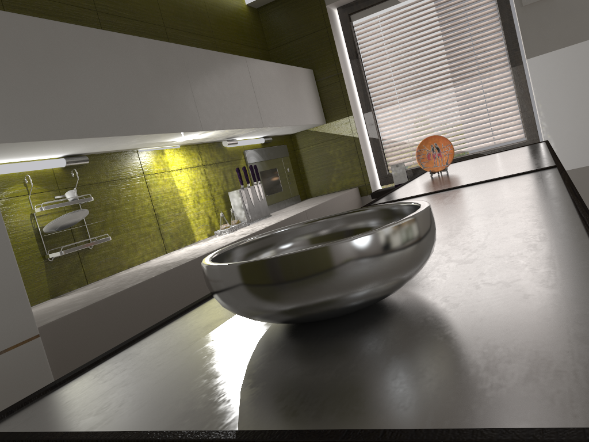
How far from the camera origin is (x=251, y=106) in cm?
300

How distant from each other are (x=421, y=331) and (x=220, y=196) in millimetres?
2699

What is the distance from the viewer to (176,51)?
245 centimetres

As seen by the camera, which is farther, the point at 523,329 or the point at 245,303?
the point at 245,303

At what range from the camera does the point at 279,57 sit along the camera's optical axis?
4.10 m

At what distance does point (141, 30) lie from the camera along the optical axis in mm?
2769

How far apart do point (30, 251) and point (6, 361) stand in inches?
28.6

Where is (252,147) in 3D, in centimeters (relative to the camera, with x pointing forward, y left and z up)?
(360, 30, 52)

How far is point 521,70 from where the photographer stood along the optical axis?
3.55 meters

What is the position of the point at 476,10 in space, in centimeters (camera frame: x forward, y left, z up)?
(363, -130, 150)

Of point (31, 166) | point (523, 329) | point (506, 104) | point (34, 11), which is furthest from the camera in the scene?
point (506, 104)

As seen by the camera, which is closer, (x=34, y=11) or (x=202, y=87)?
(x=34, y=11)

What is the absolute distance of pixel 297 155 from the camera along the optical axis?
421cm

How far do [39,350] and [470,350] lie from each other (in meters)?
1.30

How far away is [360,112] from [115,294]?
2.94 m

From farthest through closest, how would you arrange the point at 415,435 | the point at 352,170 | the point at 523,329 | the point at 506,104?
1. the point at 352,170
2. the point at 506,104
3. the point at 523,329
4. the point at 415,435

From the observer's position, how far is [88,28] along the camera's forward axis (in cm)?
197

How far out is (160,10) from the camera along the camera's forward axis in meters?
2.96

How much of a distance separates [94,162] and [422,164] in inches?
60.8

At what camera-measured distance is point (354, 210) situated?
2.65 ft

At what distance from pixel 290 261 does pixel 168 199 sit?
2.27m

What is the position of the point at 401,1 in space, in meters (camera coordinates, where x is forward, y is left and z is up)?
(2.47, -0.52, 1.06)

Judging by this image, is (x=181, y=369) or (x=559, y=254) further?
(x=559, y=254)
